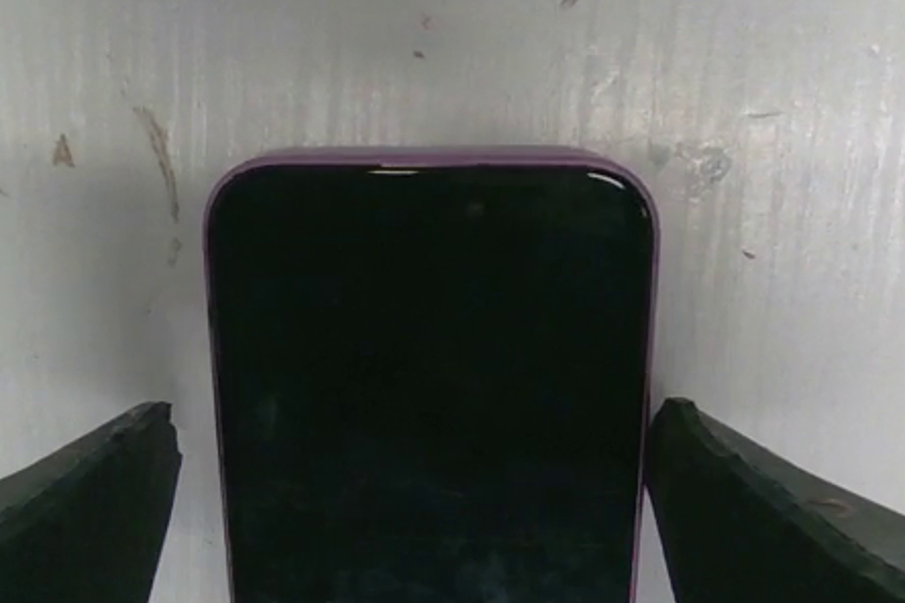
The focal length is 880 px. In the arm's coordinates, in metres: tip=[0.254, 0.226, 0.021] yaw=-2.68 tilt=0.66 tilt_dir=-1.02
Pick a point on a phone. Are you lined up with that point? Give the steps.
Phone: pixel (433, 286)
Where the gripper would land, going straight down: (417, 420)
Offset right in the image ≈ 0.003 m
Offset up in the image ≈ 0.023 m
Image right, in the arm's axes = (cos(yaw), sin(yaw)) = (cos(-2.68), sin(-2.68)) = (-0.895, -0.445)
Image up, in the arm's axes = (-sin(yaw), cos(yaw)) = (0.445, -0.895)
Move = offset right × image right + offset up × image up = 0.003 × (-0.895, -0.445) + 0.023 × (0.445, -0.895) = (0.008, -0.022) m
New position = tip + move = (0.254, 0.226) + (0.008, -0.022) = (0.262, 0.204) m
Length of the move = √(0.008² + (-0.022)²) = 0.023 m
Lined up (within 0.02 m)? 0.023 ≥ 0.02, so no
